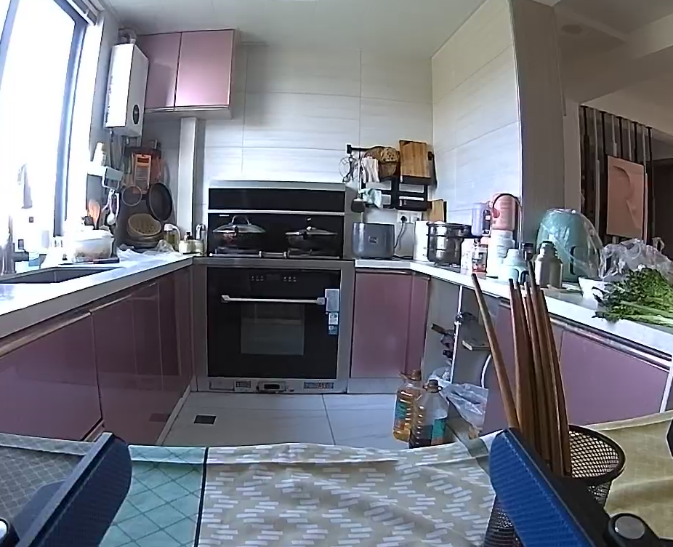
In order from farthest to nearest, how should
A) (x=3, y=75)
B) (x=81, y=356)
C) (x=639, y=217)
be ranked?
(x=639, y=217)
(x=3, y=75)
(x=81, y=356)

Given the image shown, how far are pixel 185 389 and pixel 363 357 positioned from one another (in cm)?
104.8

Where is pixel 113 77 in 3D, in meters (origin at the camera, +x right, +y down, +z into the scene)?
(-1.263, -1.167, 2.191)

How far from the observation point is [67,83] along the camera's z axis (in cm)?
199.6

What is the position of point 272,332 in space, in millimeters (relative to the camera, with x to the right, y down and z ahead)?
(-364, 335, 2512)

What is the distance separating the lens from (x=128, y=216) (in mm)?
2631

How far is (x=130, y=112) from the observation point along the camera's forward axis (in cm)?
232.3

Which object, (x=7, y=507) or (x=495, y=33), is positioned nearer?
(x=7, y=507)

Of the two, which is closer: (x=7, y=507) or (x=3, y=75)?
(x=7, y=507)

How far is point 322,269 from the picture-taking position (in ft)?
8.239

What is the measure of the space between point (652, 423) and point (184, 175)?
289.9 centimetres

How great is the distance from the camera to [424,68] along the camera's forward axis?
9.982 ft

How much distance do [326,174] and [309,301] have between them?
974 mm

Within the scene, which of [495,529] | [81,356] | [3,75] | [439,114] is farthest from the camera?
[439,114]

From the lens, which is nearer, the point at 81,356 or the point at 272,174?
the point at 81,356

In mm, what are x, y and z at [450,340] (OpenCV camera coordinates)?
(536, 307, 2027)

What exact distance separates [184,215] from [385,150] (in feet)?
4.693

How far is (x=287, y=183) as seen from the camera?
2.857m

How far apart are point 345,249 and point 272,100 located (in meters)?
1.172

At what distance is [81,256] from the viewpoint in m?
1.860

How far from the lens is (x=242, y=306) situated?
2.472m

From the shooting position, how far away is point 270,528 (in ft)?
0.978

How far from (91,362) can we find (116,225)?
165.3 cm
